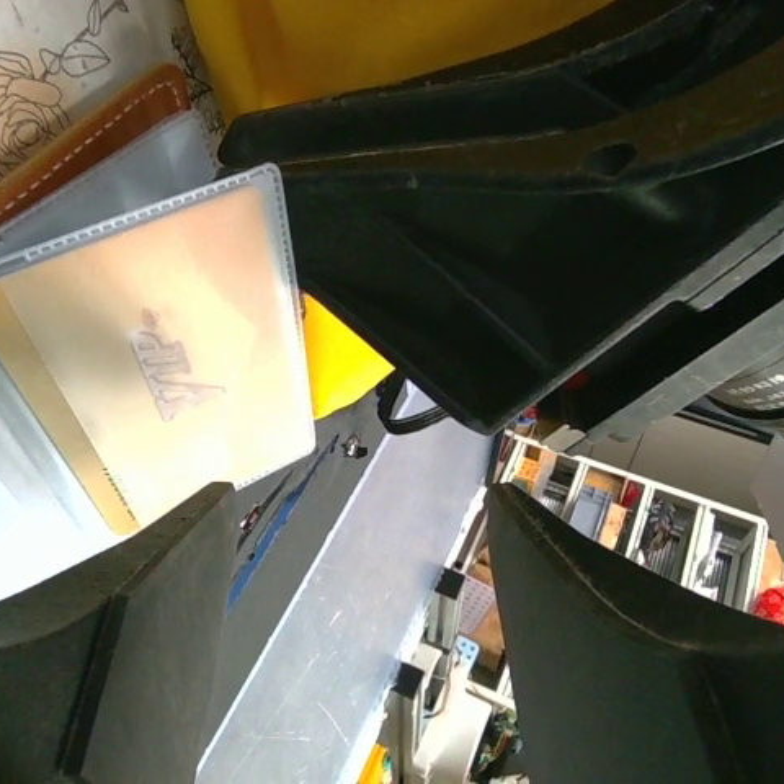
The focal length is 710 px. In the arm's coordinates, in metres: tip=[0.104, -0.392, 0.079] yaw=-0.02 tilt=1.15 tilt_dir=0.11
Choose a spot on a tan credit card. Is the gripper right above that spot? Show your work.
Tan credit card: at (133, 327)
Where the gripper would land: (215, 435)
Offset right in the image ≈ -0.006 m
Offset up in the image ≈ 0.033 m
Image right, in the arm's axes = (cos(yaw), sin(yaw)) = (cos(-0.02), sin(-0.02)) = (1.000, -0.020)
Image up, in the arm's axes = (-sin(yaw), cos(yaw)) = (0.020, 1.000)
Move = offset right · image right + offset up · image up = -0.006 · (1.000, -0.020) + 0.033 · (0.020, 1.000) = (-0.005, 0.033) m
Target = tip + move = (0.104, -0.392) + (-0.005, 0.033) = (0.099, -0.359) m
Length of the move = √((-0.005)² + 0.033²) = 0.033 m
Lined up (within 0.02 m)? 0.033 ≥ 0.02, so no
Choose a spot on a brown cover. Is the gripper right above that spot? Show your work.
Brown cover: at (152, 98)
Where the gripper would land: (215, 435)
Offset right in the image ≈ 0.033 m (as if seen from straight overhead; perspective puts the point's pixel left of the landing spot)
Offset up in the image ≈ 0.061 m
Image right, in the arm's axes = (cos(yaw), sin(yaw)) = (cos(-0.02), sin(-0.02)) = (1.000, -0.020)
Image up, in the arm's axes = (-sin(yaw), cos(yaw)) = (0.020, 1.000)
Move = offset right · image right + offset up · image up = 0.033 · (1.000, -0.020) + 0.061 · (0.020, 1.000) = (0.034, 0.060) m
Target = tip + move = (0.104, -0.392) + (0.034, 0.060) = (0.138, -0.332) m
Length of the move = √(0.034² + 0.060²) = 0.069 m
Lined up (within 0.02 m)? 0.069 ≥ 0.02, so no
